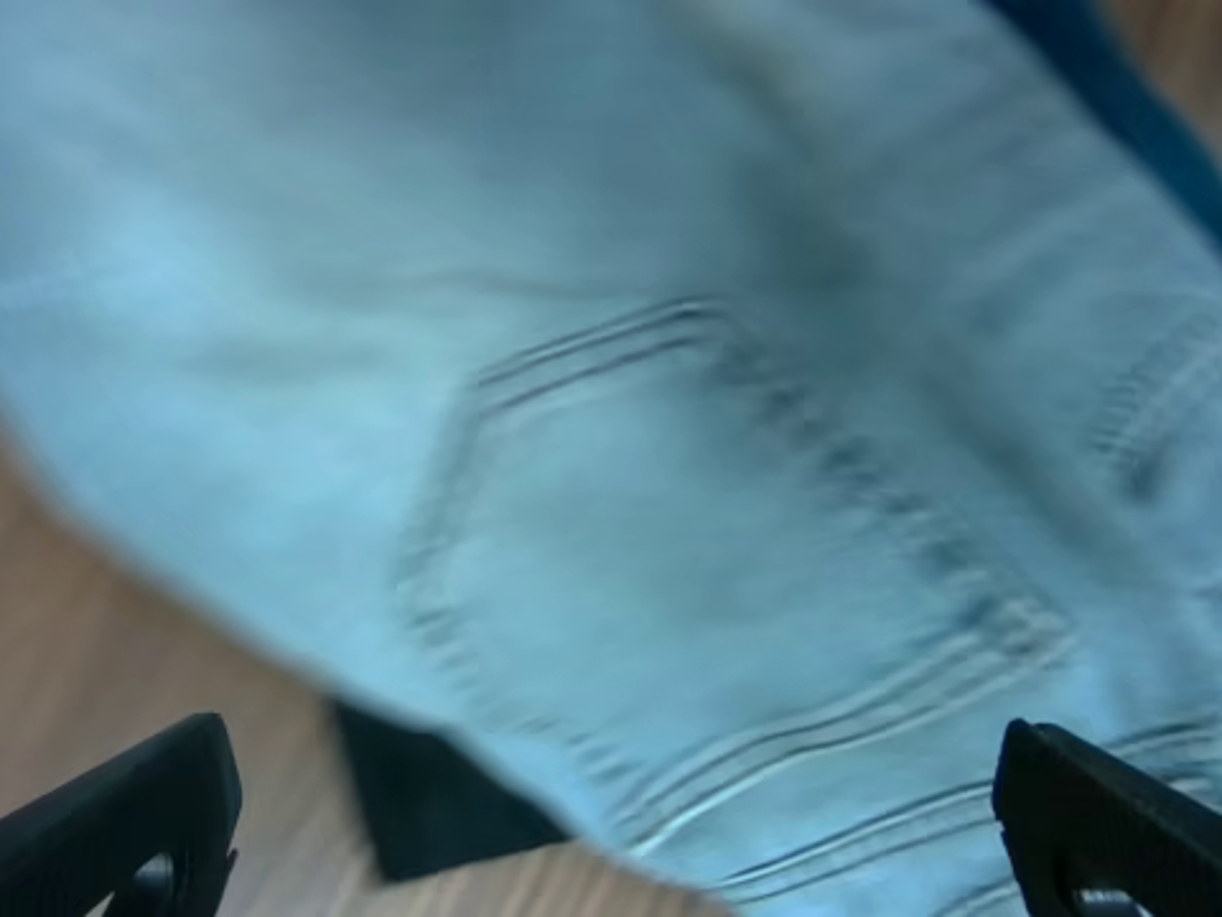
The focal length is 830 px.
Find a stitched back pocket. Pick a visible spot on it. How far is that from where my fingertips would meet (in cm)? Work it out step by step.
Where the fingertips would meet: at (632, 759), depth ≈ 9.5 cm
Stitched back pocket: at (719, 548), depth ≈ 20.8 cm
Ahead = object depth - fingertip depth = 20.8 - 9.5 = 11.3 cm
Right of the fingertips ≈ 2.2 cm
Down from the fingertips ≈ -1.1 cm
Distance = √(ahead² + right² + down²) = √(11.3² + 2.2² + (-1.1)²) = 11.6 cm
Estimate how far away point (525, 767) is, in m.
0.242
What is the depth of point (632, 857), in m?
0.241
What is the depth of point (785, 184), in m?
0.206
